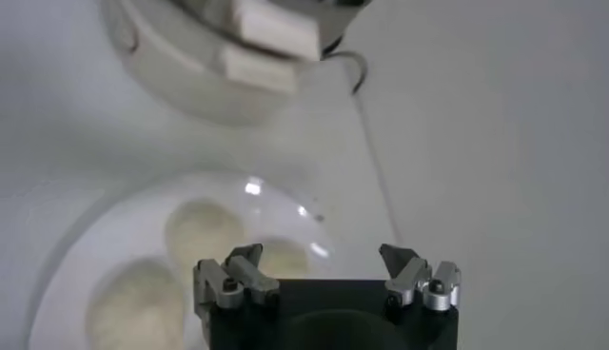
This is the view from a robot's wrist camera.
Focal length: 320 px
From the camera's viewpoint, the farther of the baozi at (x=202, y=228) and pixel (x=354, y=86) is pixel (x=354, y=86).
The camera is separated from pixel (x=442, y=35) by fifty centimetres.
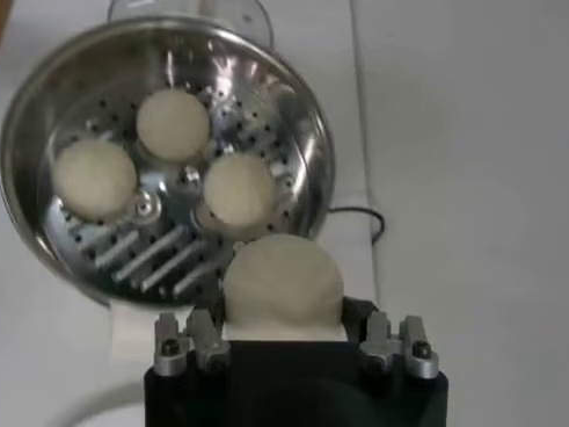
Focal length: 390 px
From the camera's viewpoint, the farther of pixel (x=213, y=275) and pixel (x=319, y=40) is pixel (x=319, y=40).
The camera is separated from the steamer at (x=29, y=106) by thirty-five centimetres.
